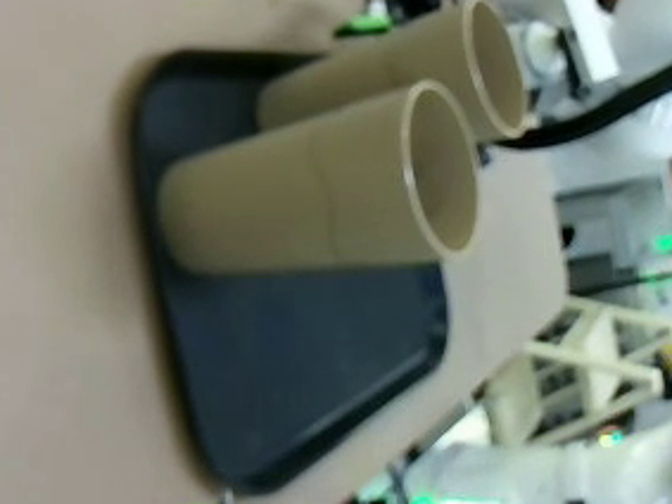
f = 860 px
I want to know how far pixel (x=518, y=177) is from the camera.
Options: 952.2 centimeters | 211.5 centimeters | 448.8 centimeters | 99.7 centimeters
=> 99.7 centimeters
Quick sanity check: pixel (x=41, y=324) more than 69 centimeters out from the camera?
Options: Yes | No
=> No
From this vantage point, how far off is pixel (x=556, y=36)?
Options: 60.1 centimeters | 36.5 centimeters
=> 60.1 centimeters
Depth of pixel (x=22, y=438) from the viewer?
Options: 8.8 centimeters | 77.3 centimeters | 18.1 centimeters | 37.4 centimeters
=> 37.4 centimeters
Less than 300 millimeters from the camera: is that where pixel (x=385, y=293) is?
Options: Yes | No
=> No
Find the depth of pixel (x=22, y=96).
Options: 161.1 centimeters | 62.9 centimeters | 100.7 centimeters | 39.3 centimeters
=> 39.3 centimeters
